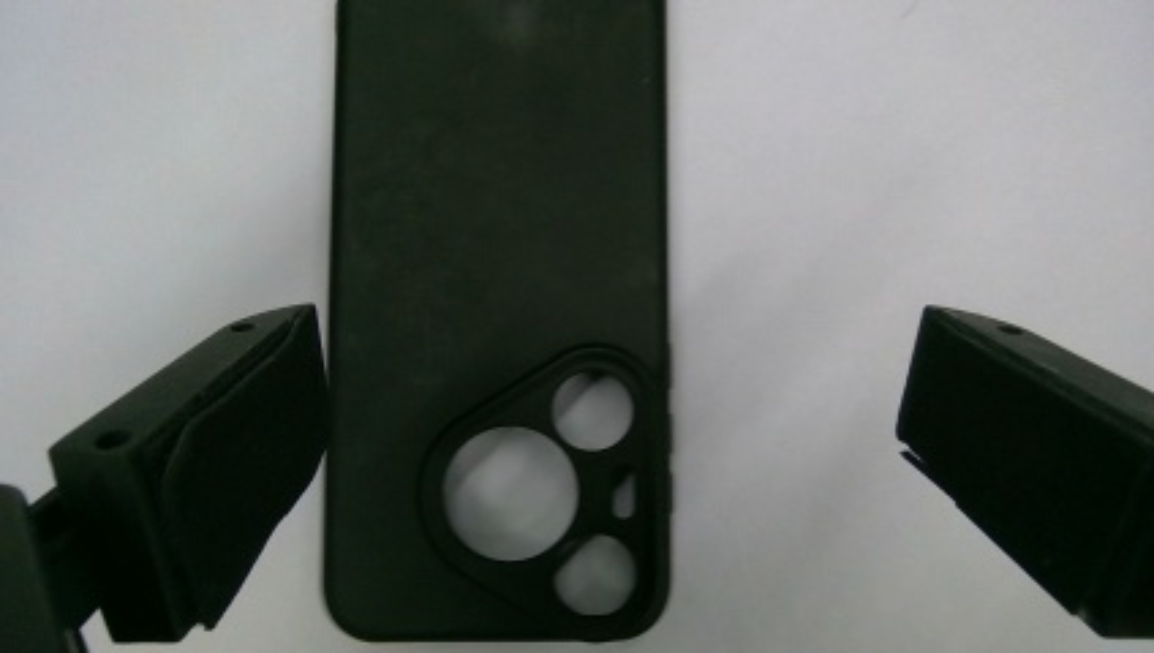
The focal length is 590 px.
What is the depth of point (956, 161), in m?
0.148
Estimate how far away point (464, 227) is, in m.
0.133
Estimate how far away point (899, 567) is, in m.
0.141
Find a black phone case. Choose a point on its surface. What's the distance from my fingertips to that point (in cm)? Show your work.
Where the fingertips would meet: pixel (629, 337), depth ≈ 11.2 cm
Black phone case: pixel (499, 180), depth ≈ 13.4 cm
Ahead = object depth - fingertip depth = 13.4 - 11.2 = 2.2 cm
Right of the fingertips ≈ -2.8 cm
Down from the fingertips ≈ -3.5 cm
Straight-line distance = √(ahead² + right² + down²) = √(2.2² + (-2.8)² + (-3.5)²) = 5.0 cm
